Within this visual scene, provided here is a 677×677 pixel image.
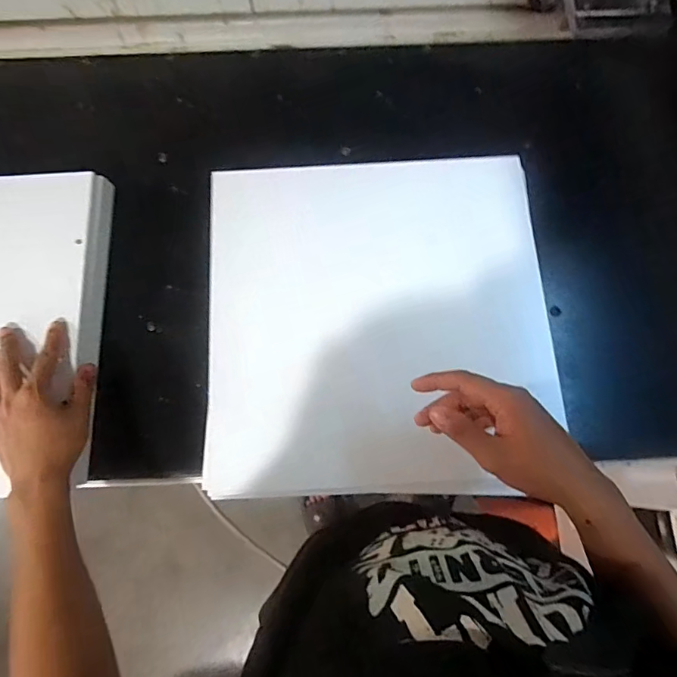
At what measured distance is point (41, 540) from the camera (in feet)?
1.382

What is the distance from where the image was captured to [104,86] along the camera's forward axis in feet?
2.212

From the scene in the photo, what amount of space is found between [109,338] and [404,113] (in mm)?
507

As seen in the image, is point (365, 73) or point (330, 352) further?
point (365, 73)

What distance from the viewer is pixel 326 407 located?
537 millimetres

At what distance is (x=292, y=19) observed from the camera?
1.010 meters

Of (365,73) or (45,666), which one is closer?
(45,666)

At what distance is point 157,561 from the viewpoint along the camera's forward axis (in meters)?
1.398

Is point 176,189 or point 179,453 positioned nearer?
point 179,453

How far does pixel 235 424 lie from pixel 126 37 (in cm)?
95.7

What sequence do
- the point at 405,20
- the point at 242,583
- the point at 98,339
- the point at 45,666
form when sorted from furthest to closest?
the point at 242,583 > the point at 405,20 > the point at 98,339 > the point at 45,666

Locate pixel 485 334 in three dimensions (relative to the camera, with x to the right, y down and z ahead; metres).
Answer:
(0.163, -0.005, 0.528)

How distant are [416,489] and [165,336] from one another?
0.348m

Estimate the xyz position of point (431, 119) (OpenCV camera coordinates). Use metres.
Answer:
(0.134, -0.317, 0.689)

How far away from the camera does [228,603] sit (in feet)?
4.571

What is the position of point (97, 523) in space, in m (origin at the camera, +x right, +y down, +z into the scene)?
(-0.691, 0.530, 1.365)

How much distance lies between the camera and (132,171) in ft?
2.145

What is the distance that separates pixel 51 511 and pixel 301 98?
603 millimetres

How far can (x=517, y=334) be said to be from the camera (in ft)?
1.721

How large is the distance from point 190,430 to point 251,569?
3.438 feet

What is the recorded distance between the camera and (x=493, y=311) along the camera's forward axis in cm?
53.1

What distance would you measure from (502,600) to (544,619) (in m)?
0.026

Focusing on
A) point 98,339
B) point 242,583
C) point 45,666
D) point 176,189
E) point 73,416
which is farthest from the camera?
point 242,583
